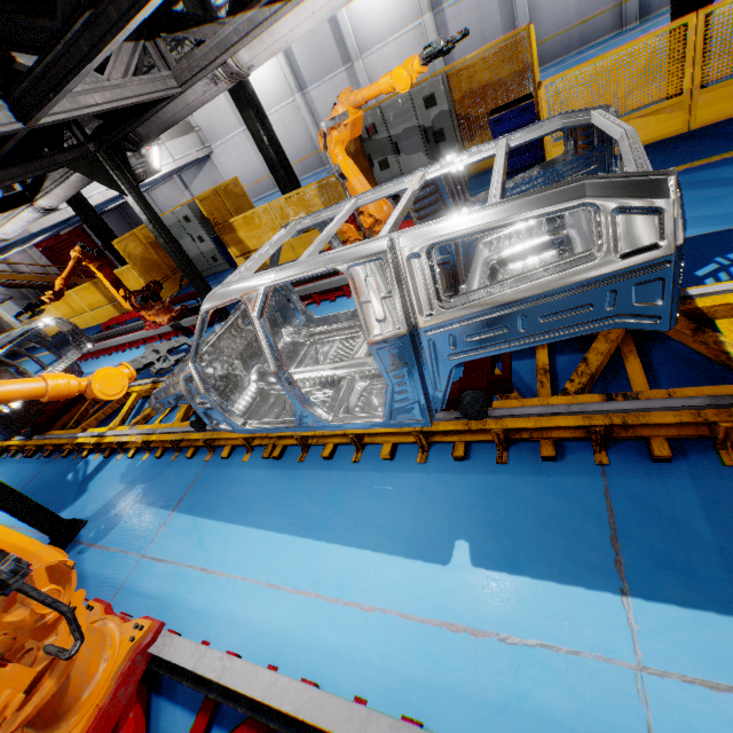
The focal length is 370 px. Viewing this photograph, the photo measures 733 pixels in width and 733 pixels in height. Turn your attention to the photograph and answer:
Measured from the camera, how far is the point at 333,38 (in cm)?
1941

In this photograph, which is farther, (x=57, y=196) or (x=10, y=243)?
(x=10, y=243)

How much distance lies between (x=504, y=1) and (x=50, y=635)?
81.2ft

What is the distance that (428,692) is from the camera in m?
1.96

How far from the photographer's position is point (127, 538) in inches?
154

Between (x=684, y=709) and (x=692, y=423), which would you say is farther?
(x=692, y=423)

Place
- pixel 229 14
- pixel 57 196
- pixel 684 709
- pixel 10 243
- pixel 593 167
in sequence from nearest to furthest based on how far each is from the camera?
pixel 684 709 → pixel 593 167 → pixel 229 14 → pixel 57 196 → pixel 10 243

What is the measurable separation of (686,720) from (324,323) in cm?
422

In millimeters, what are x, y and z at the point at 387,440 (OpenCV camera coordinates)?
(193, 674, 3346)

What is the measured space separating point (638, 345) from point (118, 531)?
552 cm

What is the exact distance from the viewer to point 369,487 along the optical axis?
10.3ft

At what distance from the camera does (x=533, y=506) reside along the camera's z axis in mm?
2459

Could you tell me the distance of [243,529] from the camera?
3.35 metres

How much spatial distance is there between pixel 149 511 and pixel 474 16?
23702 millimetres

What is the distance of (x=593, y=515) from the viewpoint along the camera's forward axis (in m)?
2.27

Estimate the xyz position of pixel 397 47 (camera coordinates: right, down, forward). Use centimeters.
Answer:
(162, -1644, 1889)

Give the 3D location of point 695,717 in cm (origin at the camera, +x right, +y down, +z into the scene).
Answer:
(139, 148, 154)

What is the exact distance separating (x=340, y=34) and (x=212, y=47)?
67.6 feet

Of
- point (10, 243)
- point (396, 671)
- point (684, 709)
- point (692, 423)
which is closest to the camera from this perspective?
point (684, 709)

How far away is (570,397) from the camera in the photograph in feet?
8.93

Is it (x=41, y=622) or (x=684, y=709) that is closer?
(x=684, y=709)

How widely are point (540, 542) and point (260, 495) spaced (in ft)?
8.19

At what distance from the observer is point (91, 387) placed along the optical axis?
8.31 ft
